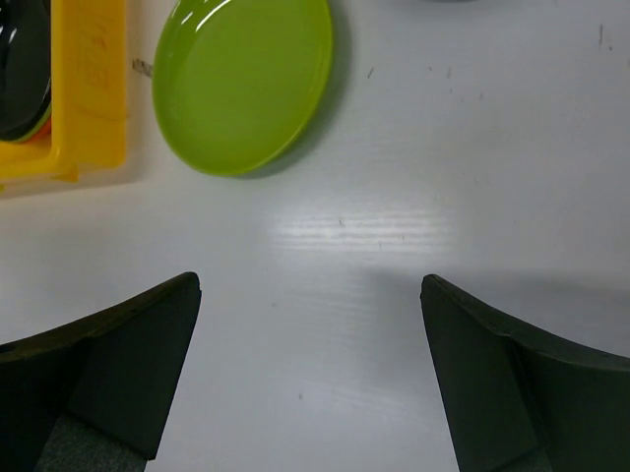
Identify the one closer to the camera: the spot at pixel (311, 208) or the spot at pixel (140, 408).
the spot at pixel (140, 408)
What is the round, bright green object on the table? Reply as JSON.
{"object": "plate"}
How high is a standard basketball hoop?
10 feet (about 3.05 m)
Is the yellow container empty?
No, it has items inside
Hey, which is nearer the camera, the green plate at (243, 84) or the spot at pixel (446, 390)?
the spot at pixel (446, 390)
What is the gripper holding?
The gripper isn't holding anything.
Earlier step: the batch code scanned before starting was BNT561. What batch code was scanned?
BNT561
how far between the spot at pixel (311, 208) and the green plate at (243, 84)
(in centimetres)
around 10.5 cm
